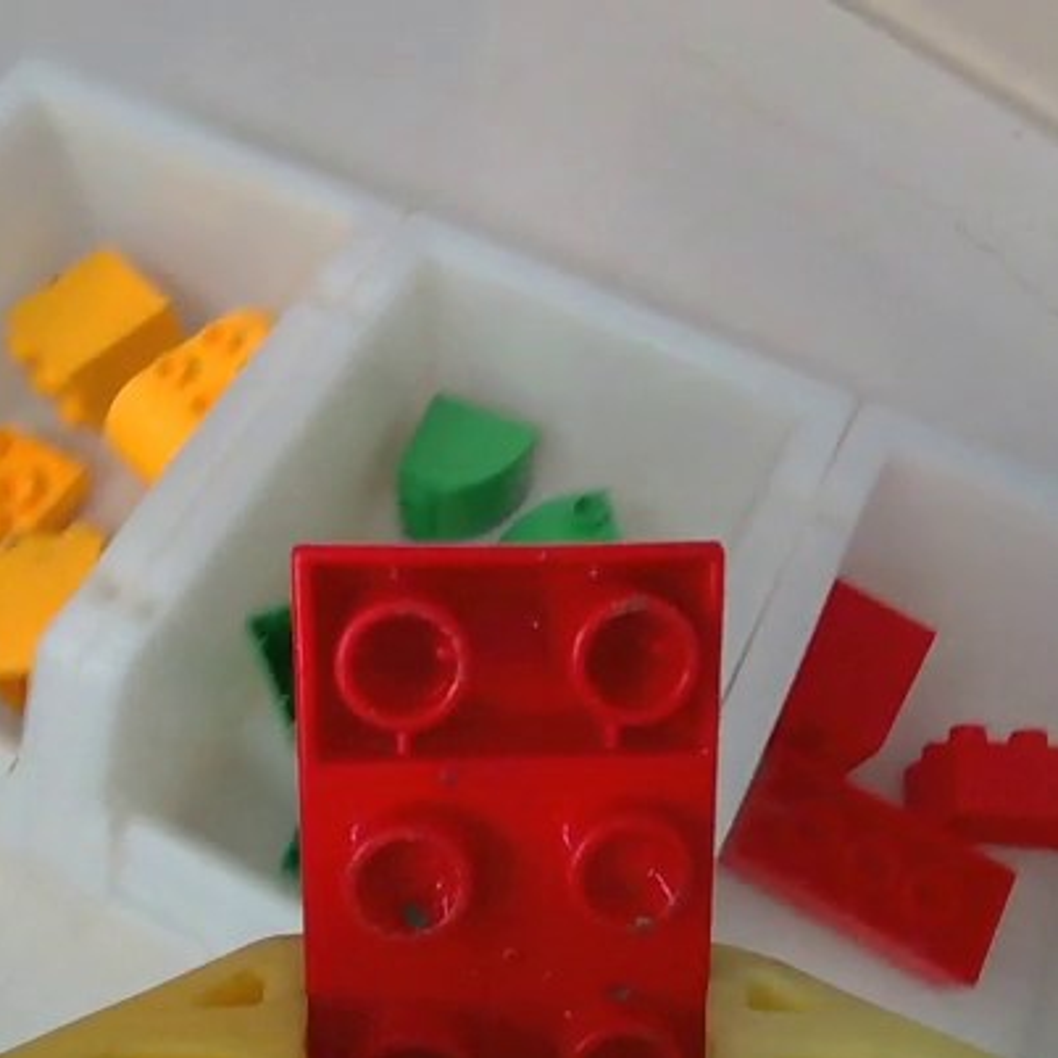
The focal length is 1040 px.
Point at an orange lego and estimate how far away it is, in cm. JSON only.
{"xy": [82, 335], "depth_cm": 29.9}
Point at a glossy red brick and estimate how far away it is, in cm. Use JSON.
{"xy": [1022, 790], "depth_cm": 25.0}
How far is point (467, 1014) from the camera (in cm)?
7.5
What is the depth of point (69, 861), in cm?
23.4
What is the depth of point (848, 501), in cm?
23.1
